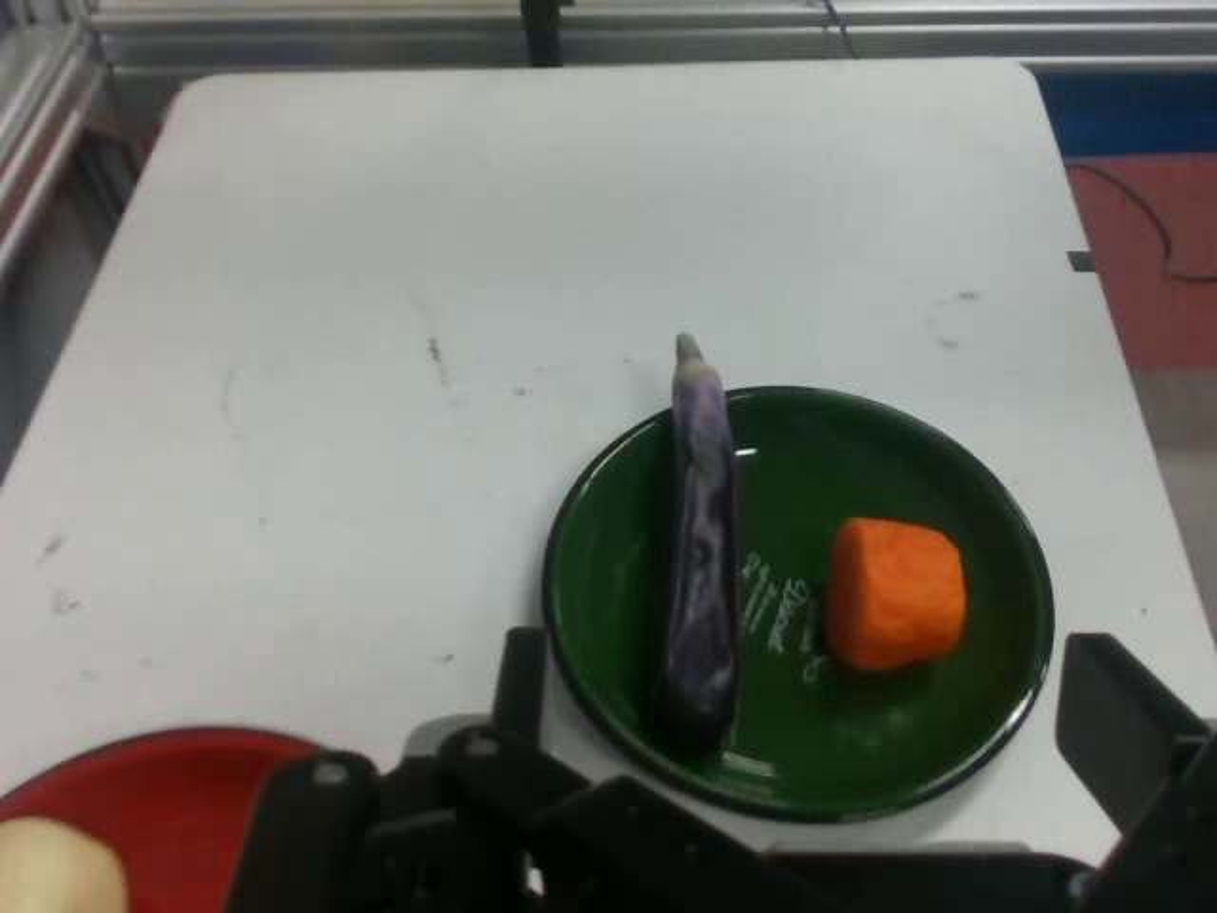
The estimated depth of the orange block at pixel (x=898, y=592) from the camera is 47.4 centimetres.
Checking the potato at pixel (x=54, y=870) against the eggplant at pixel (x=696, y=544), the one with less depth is the potato.
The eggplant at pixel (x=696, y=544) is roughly 3.0 centimetres across.
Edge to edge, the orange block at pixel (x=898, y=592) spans 5.9 centimetres.
